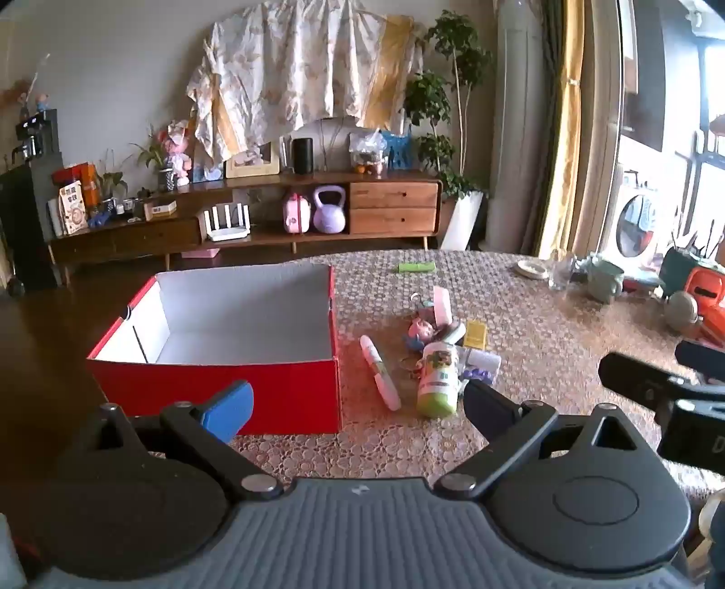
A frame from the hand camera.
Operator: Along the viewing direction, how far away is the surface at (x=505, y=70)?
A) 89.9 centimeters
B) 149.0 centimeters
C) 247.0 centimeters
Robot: B
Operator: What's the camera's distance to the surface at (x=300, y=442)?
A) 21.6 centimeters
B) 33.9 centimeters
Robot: B
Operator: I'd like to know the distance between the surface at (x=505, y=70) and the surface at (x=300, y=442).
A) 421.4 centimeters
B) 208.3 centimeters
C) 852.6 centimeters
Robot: B
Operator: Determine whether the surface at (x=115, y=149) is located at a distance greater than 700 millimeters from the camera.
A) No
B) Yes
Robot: B
